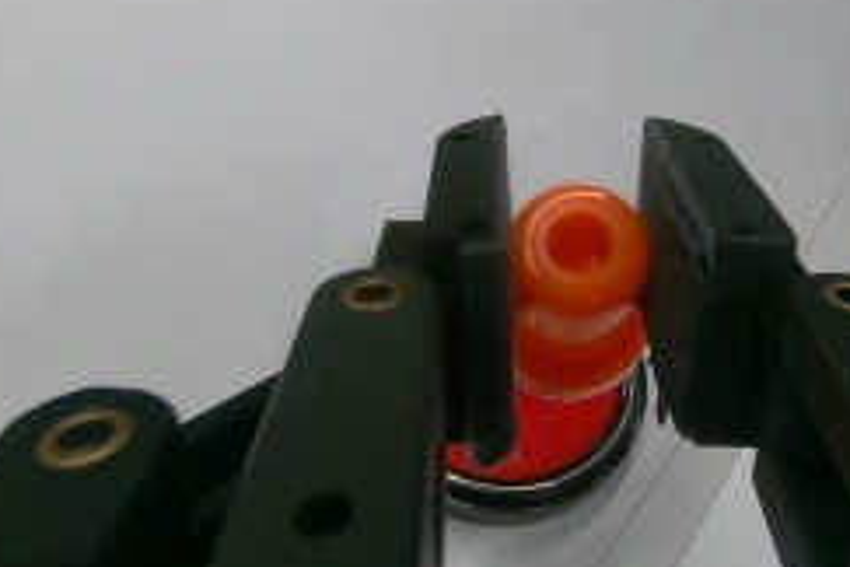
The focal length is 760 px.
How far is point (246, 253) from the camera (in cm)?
20.3
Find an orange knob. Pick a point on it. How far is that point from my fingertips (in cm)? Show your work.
Where the fingertips would meet: pixel (554, 223), depth ≈ 10.8 cm
Orange knob: pixel (578, 236), depth ≈ 10.4 cm
Ahead = object depth - fingertip depth = 10.4 - 10.8 = -0.4 cm
Right of the fingertips ≈ 0.3 cm
Down from the fingertips ≈ 0.2 cm
Distance = sqrt(ahead^2 + right^2 + down^2) = sqrt((-0.4)^2 + 0.3^2 + 0.2^2) = 0.5 cm
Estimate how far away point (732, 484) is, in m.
0.181
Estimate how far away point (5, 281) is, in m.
0.189
